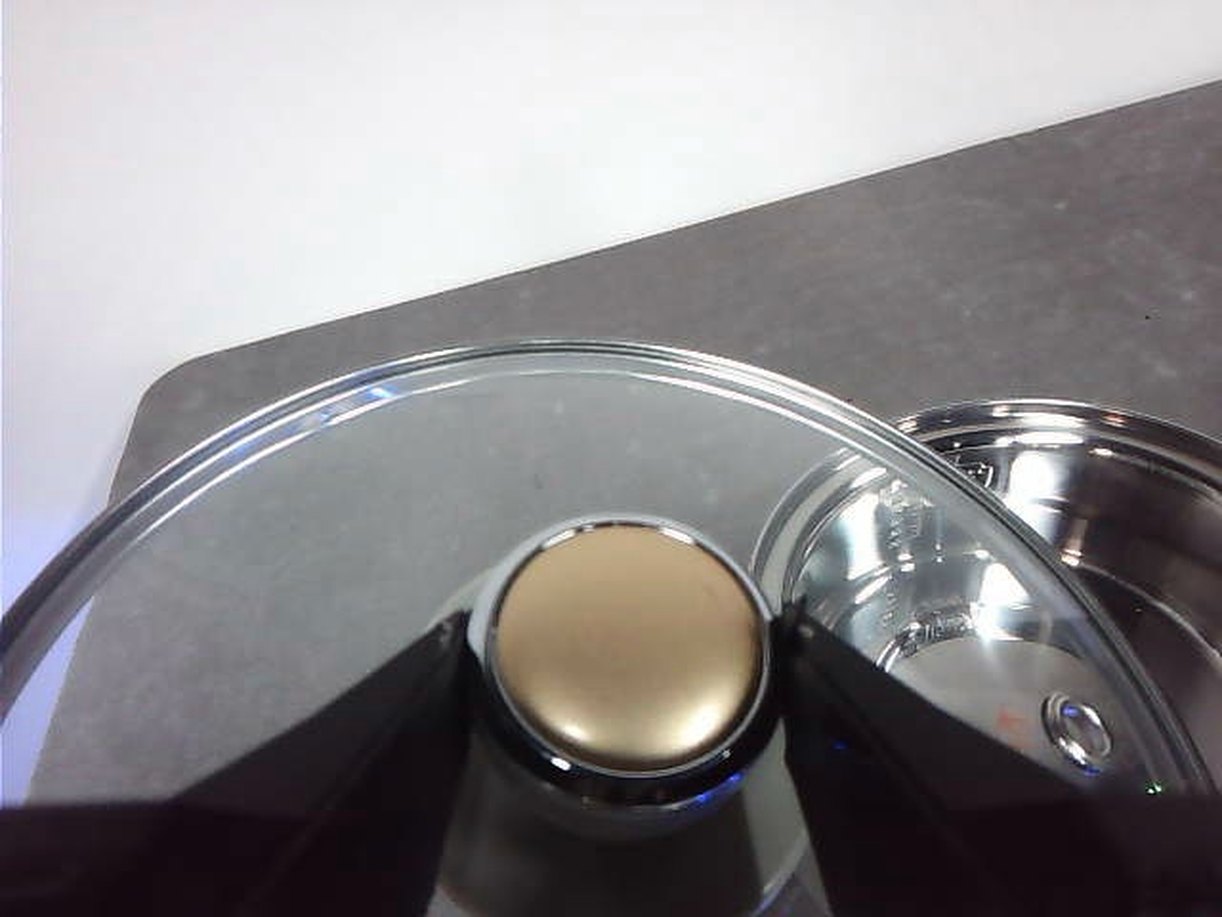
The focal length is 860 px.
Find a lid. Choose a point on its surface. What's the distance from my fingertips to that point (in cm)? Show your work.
Where the fingertips would meet: pixel (624, 634), depth ≈ 13.3 cm
Lid: pixel (298, 549), depth ≈ 48.9 cm
Forward = object depth − fingertip depth = 48.9 − 13.3 = 35.6 cm
Right of the fingertips ≈ -18.3 cm
Down from the fingertips ≈ 2.3 cm
Total distance = √(forward² + right² + down²) = √(35.6² + (-18.3)² + 2.3²) = 40.1 cm
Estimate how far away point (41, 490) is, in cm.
89.2
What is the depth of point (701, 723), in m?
0.109
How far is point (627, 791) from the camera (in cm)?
10.5
